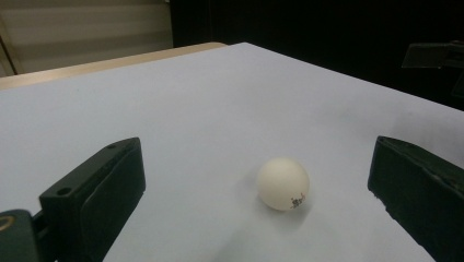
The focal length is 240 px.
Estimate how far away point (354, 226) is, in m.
0.18
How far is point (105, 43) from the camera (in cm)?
137.0
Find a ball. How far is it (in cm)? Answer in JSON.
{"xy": [283, 183], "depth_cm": 16.6}
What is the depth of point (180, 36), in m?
1.30
